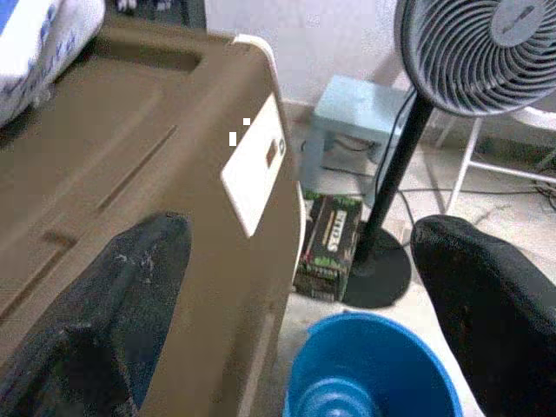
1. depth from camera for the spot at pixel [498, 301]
Around 6.5 cm.
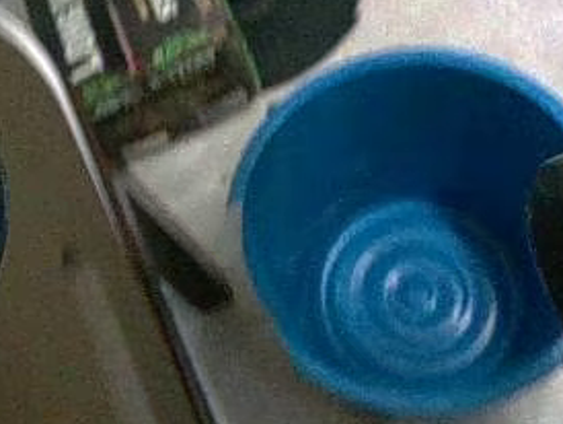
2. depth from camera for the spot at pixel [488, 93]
Around 66.1 cm.
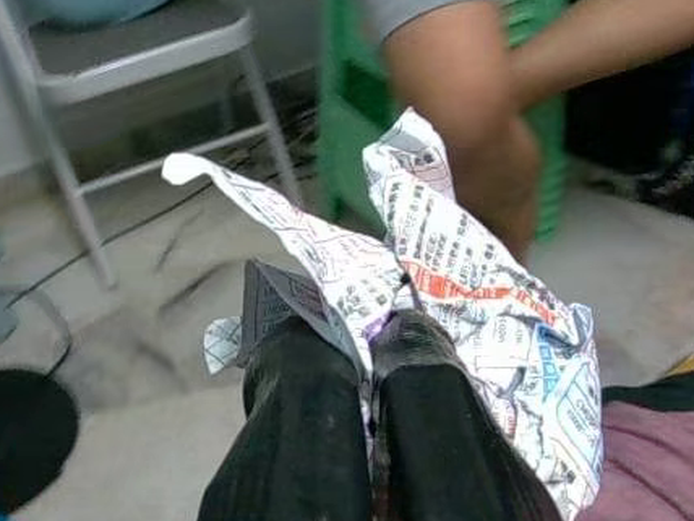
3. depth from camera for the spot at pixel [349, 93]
Around 107.9 cm.
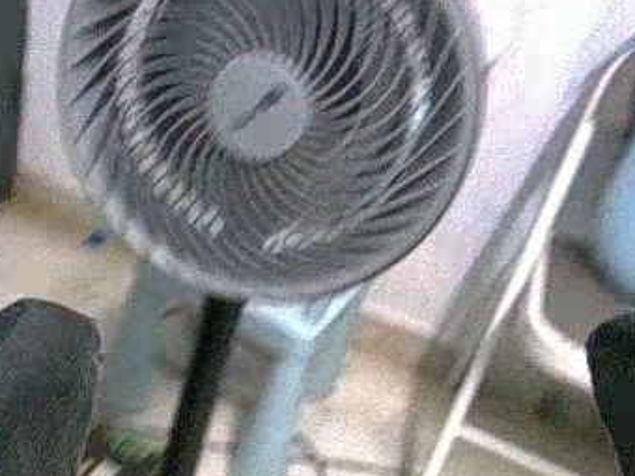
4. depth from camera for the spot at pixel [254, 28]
Around 46.2 cm.
